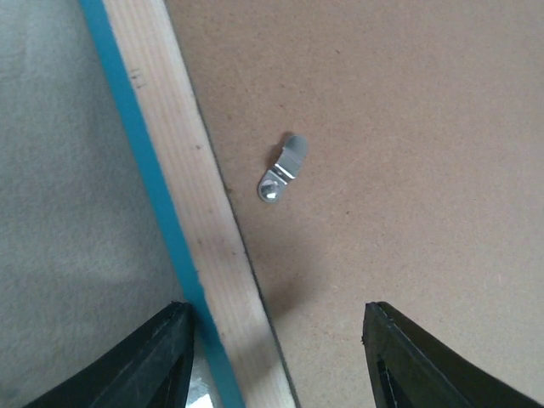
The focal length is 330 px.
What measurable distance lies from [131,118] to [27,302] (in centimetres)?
5.1

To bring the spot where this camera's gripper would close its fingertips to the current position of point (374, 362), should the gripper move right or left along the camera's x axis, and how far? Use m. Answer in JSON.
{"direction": "right", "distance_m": 0.025}

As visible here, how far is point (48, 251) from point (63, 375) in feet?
0.103

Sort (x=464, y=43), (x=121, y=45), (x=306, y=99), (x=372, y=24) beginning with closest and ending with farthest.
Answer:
(x=121, y=45) → (x=306, y=99) → (x=372, y=24) → (x=464, y=43)

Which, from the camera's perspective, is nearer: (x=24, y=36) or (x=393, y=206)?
(x=24, y=36)

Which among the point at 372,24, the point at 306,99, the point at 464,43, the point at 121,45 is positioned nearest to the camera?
the point at 121,45

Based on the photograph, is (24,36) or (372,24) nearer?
(24,36)

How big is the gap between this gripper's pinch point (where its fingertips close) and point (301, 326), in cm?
3.0

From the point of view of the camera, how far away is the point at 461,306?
6.96 inches

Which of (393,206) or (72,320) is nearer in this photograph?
(72,320)

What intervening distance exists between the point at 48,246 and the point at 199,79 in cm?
6.4

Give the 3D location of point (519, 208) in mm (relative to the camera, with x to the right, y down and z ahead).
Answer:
(167, 2, 222)

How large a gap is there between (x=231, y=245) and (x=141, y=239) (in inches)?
1.07

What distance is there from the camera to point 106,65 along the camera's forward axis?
85 mm

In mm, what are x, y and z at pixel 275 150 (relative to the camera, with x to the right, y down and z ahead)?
(1, -19, 119)

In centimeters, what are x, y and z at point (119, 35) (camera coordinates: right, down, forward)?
(-3.6, -3.9, 7.6)

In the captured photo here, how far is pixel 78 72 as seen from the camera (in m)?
0.086

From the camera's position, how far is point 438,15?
0.178m

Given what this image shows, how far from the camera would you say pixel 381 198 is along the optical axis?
147 mm

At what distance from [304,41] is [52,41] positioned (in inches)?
3.32

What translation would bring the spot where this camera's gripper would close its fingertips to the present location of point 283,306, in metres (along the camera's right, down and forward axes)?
(0.002, 0.002, 0.023)

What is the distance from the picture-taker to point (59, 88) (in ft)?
0.275

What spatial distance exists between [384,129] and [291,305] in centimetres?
8.8

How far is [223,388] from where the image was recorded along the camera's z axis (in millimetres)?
97

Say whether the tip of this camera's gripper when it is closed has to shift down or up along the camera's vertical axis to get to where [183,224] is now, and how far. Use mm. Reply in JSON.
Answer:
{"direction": "up", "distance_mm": 29}

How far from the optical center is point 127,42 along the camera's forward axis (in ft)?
0.252

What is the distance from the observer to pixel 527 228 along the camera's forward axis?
0.227m
